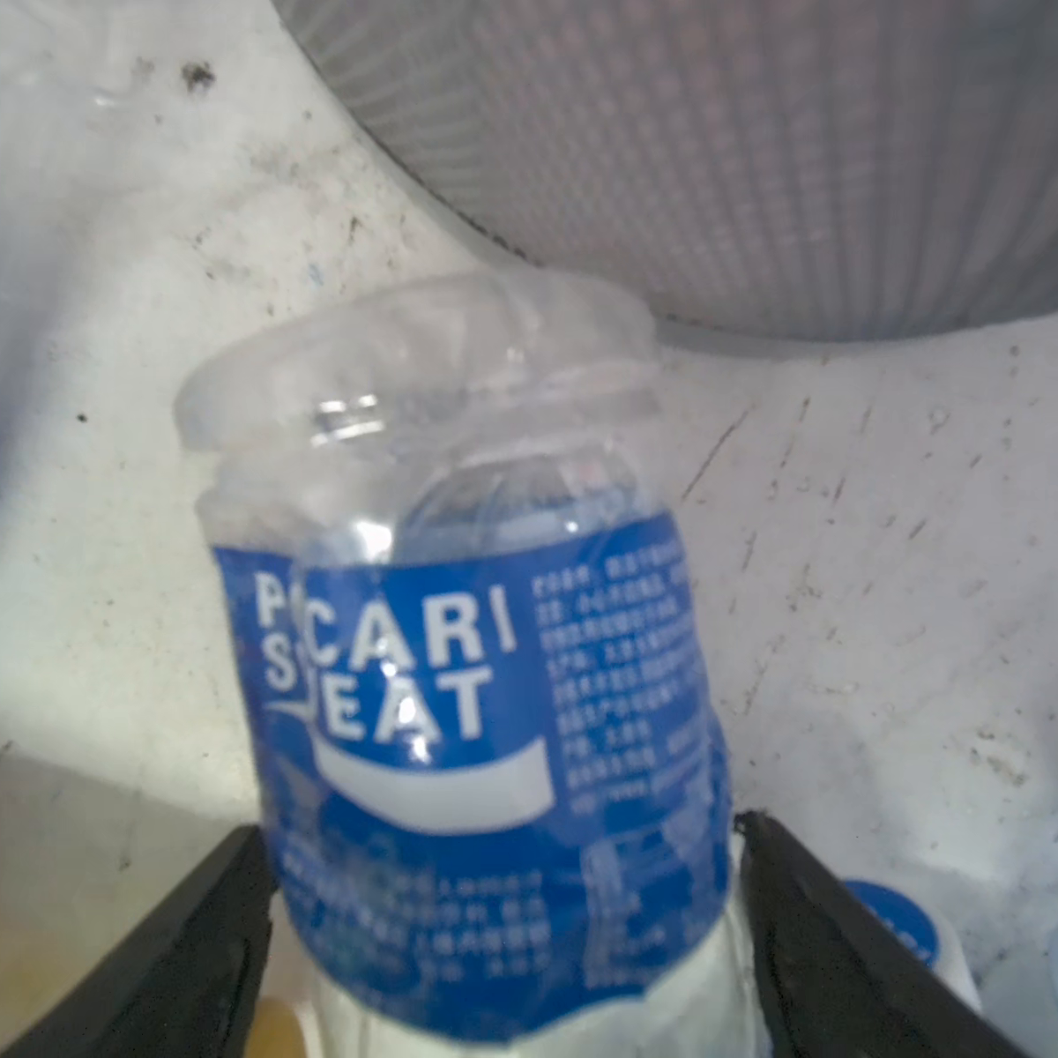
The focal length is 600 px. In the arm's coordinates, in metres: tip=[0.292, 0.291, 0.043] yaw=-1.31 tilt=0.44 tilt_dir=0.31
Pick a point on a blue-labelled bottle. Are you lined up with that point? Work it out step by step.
Blue-labelled bottle: pixel (467, 686)
Where the gripper would land: (492, 851)
Offset right in the picture ≈ -0.002 m
Offset up in the picture ≈ 0.037 m
Picture right, in the arm's axes = (cos(yaw), sin(yaw)) = (cos(-1.31), sin(-1.31)) = (0.258, -0.966)
Picture up, in the arm's axes = (-sin(yaw), cos(yaw)) = (0.966, 0.258)
Move = offset right * picture right + offset up * picture up = -0.002 * (0.258, -0.966) + 0.037 * (0.966, 0.258) = (0.035, 0.011) m
Goal = tip + move = (0.292, 0.291) + (0.035, 0.011) = (0.327, 0.302) m
Length of the move = sqrt(0.035^2 + 0.011^2) = 0.037 m
Lined up (within 0.02 m)? 0.037 >= 0.02, so no
